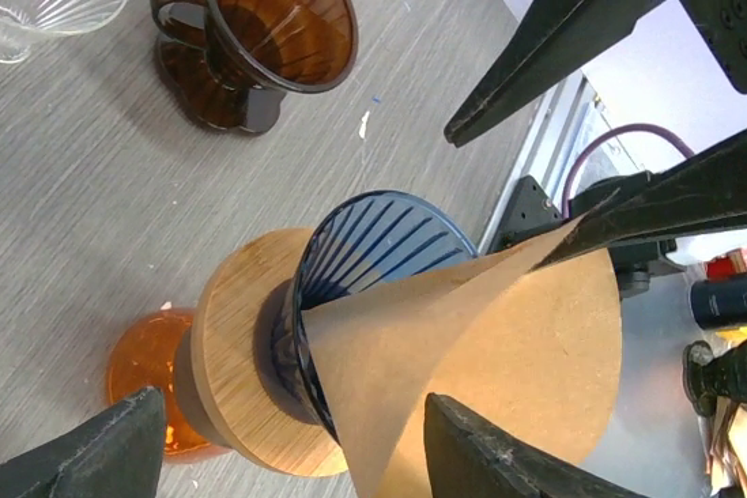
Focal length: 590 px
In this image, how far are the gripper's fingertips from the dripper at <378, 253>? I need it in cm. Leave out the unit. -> 9.2
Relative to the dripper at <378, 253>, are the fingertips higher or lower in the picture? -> lower
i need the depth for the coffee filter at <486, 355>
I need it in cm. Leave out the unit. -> 16.8
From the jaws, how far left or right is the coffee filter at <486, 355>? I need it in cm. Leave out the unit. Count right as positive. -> 5.5
